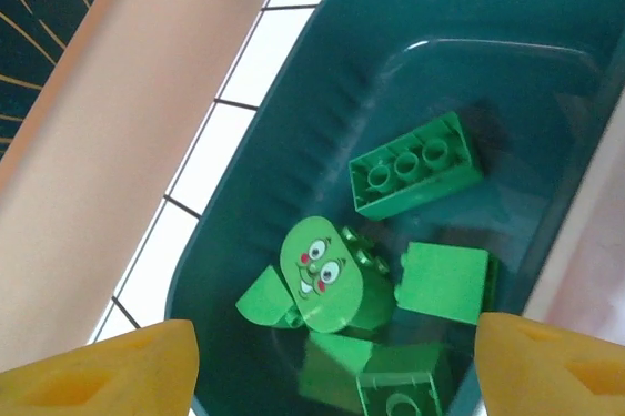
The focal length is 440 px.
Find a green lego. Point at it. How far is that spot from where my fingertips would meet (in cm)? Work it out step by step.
Where the fingertips would meet: pixel (333, 339), depth ≈ 9.3 cm
Green lego: pixel (431, 162), depth ≈ 21.3 cm
Ahead = object depth − fingertip depth = 21.3 − 9.3 = 12.0 cm
Right of the fingertips ≈ 5.0 cm
Down from the fingertips ≈ -4.2 cm
Straight-line distance = √(ahead² + right² + down²) = √(12.0² + 5.0² + (-4.2)²) = 13.7 cm
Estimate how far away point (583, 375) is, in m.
0.07
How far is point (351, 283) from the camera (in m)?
0.20
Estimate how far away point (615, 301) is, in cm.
16.3
